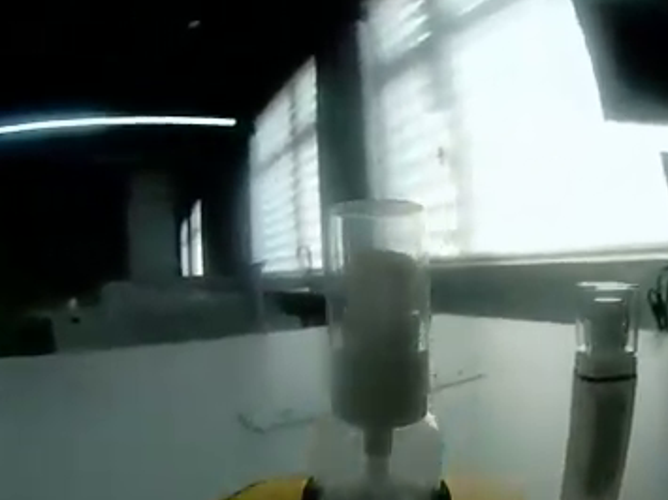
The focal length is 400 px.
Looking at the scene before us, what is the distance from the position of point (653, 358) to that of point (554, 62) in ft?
4.003

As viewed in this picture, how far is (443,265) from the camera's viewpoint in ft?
5.784

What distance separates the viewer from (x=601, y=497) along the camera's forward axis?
13.2 centimetres

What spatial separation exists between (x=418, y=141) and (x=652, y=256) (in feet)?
4.035

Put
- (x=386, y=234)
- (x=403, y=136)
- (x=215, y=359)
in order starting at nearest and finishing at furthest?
(x=386, y=234) < (x=215, y=359) < (x=403, y=136)

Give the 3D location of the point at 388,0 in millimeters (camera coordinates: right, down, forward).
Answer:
(297, -1535, 2108)

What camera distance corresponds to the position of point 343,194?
249.0 centimetres

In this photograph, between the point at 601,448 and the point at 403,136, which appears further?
the point at 403,136

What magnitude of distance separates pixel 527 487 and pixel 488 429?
0.341 ft

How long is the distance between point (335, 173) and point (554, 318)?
5.501ft

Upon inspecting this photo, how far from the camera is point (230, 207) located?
4603 millimetres

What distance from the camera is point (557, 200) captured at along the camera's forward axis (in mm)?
1266

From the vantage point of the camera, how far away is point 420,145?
190.9 centimetres

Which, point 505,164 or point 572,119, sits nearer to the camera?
point 572,119

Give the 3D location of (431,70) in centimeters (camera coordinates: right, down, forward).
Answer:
(46.2, -90.6, 182.6)

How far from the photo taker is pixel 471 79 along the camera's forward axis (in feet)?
5.266

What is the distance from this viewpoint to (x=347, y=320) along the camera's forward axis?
8.3 cm

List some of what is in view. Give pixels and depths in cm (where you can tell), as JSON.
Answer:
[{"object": "white table", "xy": [83, 457], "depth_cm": 25.4}, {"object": "pump bottle", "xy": [375, 438], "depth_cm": 8.2}, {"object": "clear cover", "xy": [377, 316]}]
